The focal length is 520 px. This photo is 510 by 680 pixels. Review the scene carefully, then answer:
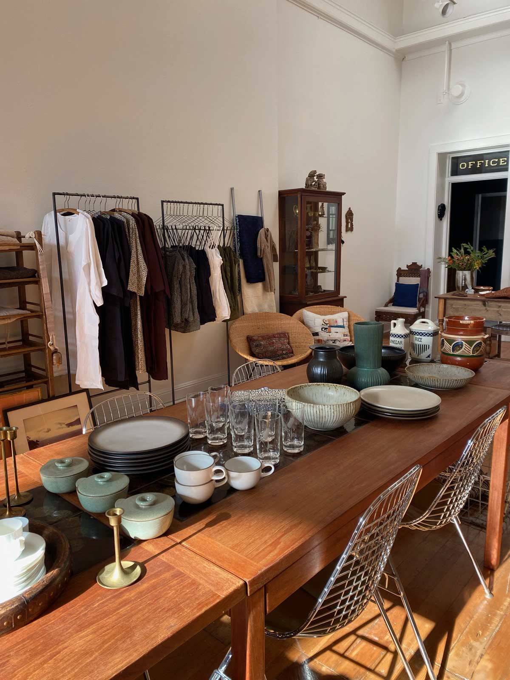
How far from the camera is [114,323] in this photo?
3494mm

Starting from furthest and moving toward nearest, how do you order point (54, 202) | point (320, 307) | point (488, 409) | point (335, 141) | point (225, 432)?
point (335, 141) > point (320, 307) > point (54, 202) > point (488, 409) > point (225, 432)

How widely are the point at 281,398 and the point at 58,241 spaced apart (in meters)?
2.04

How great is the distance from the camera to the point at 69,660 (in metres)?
0.89

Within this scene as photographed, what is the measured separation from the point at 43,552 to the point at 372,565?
917mm

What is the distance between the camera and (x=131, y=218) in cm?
352

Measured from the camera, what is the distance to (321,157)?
20.7ft

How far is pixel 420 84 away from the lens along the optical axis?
7.53 meters

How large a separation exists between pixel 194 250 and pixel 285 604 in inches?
122

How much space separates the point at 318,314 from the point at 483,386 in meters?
3.01

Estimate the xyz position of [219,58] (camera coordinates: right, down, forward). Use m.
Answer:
(-0.32, -2.52, 4.69)

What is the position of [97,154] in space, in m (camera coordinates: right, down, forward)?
(-1.16, -1.37, 3.85)

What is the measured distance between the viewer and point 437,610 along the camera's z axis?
2174mm

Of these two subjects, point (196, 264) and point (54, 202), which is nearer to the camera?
point (54, 202)

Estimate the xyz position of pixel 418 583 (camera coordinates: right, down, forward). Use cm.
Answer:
(73, 109, 234)

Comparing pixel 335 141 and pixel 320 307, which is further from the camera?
pixel 335 141

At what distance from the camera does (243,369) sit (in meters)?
4.82

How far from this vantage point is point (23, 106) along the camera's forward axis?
338 cm

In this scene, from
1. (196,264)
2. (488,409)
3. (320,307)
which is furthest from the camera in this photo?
(320,307)

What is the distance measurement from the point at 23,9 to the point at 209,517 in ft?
11.4

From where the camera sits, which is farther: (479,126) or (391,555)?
(479,126)

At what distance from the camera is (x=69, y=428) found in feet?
11.3

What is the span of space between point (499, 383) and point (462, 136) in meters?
5.85
